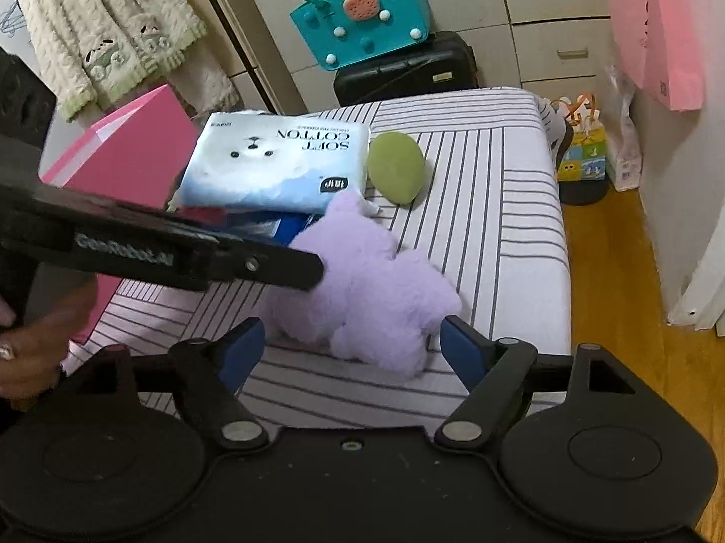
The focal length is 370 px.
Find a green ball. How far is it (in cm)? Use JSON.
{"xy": [396, 163], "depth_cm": 23.2}
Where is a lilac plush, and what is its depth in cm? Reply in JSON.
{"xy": [376, 305], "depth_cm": 16.0}
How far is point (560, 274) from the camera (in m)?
0.169
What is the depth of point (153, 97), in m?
0.352
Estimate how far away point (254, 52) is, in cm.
120.1
